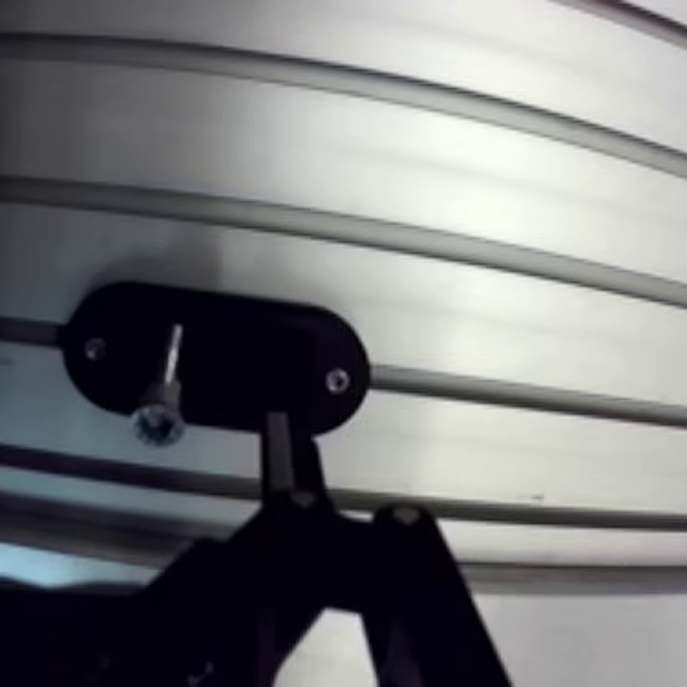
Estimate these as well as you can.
Q: How wide should I open the fingers to get around the low black oval holder?
A: ~44 mm
Q: What distance separates the bolt at (338,377) from the camera?
A: ~236 mm
Q: How long is the low black oval holder from one end to the other?
A: ~104 mm
Q: Tell me the distance between the camera and the low black oval holder.
A: ~232 mm
